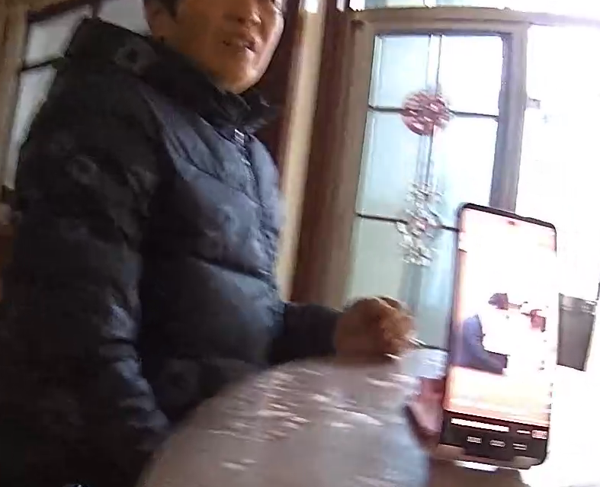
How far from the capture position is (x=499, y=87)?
9.079ft

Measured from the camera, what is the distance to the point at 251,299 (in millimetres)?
637

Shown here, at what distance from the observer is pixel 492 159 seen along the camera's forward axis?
275.8 centimetres

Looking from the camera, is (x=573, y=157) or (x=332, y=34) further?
(x=332, y=34)

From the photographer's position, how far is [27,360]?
0.465 meters

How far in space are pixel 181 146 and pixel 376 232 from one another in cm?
249.2

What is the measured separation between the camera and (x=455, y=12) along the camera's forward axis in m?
2.882

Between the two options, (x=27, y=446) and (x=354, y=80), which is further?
(x=354, y=80)

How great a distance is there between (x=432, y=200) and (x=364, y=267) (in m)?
0.507

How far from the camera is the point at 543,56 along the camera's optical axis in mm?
2655

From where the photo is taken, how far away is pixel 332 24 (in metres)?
3.215

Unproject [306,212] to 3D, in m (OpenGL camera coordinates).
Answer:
(0.035, 0.173, -3.153)

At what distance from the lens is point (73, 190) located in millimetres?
492

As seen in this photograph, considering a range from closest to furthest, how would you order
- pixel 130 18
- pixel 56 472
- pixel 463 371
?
pixel 463 371, pixel 56 472, pixel 130 18

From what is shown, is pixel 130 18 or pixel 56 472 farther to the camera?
pixel 130 18

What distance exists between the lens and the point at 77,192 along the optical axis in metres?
0.493

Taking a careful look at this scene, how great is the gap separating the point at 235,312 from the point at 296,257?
2479mm

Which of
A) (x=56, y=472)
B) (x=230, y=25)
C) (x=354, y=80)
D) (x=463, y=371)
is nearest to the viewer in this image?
(x=463, y=371)

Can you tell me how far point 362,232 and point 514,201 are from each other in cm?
84.2

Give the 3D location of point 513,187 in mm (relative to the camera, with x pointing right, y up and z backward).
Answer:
(1029, 298, -2633)

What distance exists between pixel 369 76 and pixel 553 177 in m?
1.179

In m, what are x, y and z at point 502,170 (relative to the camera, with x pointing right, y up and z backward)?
(0.991, 0.385, -2.675)

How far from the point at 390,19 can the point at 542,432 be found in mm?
3127
